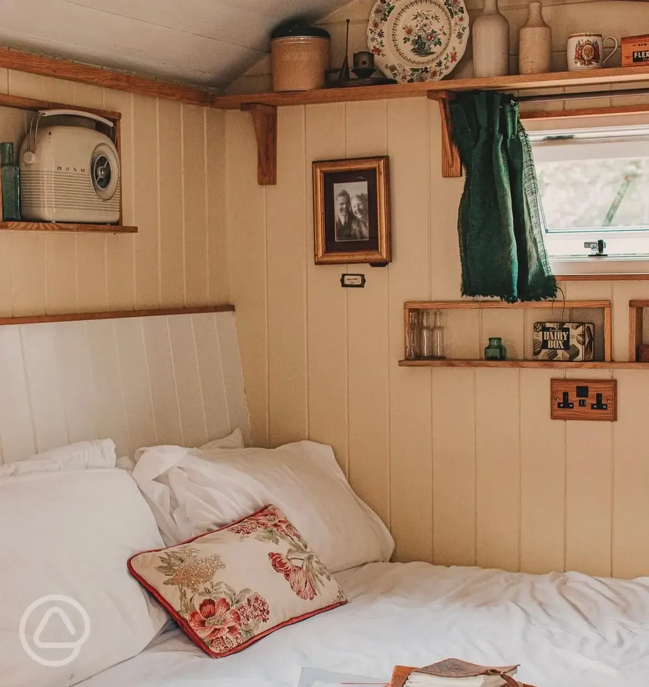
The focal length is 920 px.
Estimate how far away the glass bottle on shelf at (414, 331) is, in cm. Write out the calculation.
Edges: (413, 309), (413, 360)
Actual size ~ 16.5 cm
Apparent size = 360 - 309 = 51 px
Distance from the camera = focal length * actual size / apparent size = 920 * 16.5 / 51 = 297.6 cm
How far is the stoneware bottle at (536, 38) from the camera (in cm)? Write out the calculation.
Edges: (534, 1), (534, 73)
Actual size ~ 21.2 cm
Apparent size = 73 - 1 = 72 px
Distance from the camera = focal length * actual size / apparent size = 920 * 21.2 / 72 = 270.9 cm
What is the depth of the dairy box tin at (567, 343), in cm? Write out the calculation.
Edges: (532, 341), (594, 341)
Actual size ~ 18.7 cm
Apparent size = 594 - 532 = 62 px
Distance from the camera = focal length * actual size / apparent size = 920 * 18.7 / 62 = 277.5 cm
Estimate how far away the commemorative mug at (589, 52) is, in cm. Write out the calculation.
Edges: (566, 47), (618, 47)
Actual size ~ 14.9 cm
Apparent size = 618 - 566 = 52 px
Distance from the camera = focal length * actual size / apparent size = 920 * 14.9 / 52 = 263.6 cm
